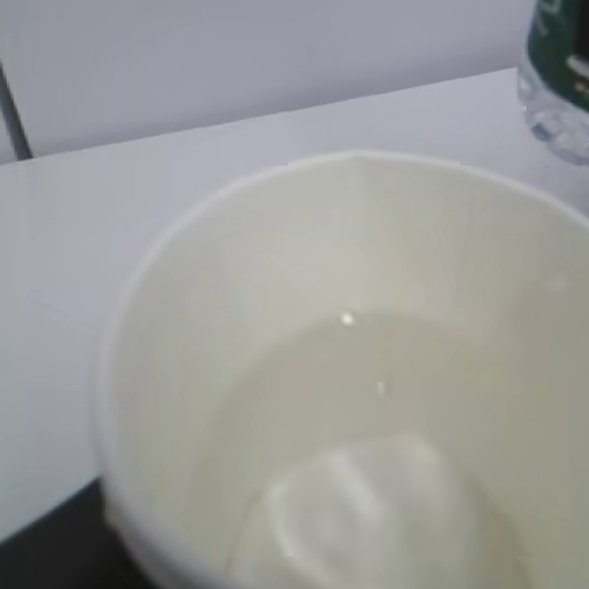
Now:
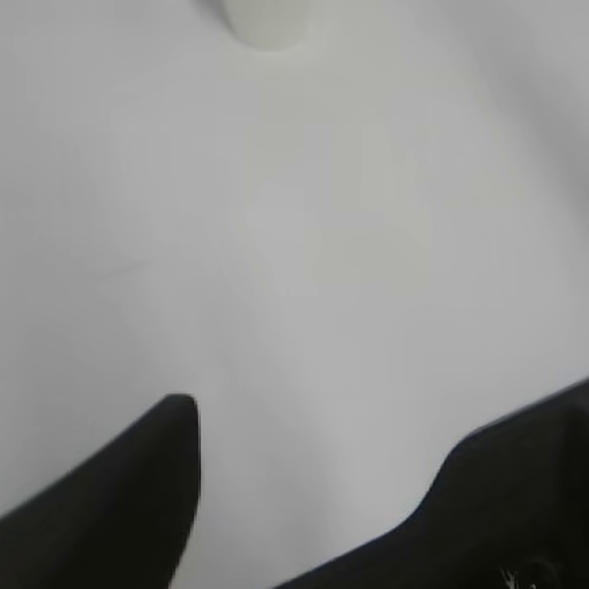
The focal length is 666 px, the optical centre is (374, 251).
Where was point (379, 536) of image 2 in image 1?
out of view
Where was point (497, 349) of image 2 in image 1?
out of view
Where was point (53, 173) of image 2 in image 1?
out of view
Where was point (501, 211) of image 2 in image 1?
out of view
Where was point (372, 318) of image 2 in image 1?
out of view
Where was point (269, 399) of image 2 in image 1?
out of view
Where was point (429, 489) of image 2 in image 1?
out of view
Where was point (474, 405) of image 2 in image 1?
out of view
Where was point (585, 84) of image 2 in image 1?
out of view
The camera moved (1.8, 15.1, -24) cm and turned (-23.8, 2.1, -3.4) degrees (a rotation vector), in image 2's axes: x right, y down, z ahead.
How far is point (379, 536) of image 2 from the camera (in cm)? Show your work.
In image 1: out of view, so can't triangulate
Estimated depth ≈ 30.2 cm
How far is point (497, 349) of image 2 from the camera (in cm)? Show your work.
In image 1: out of view, so can't triangulate
Estimated depth ≈ 35.0 cm
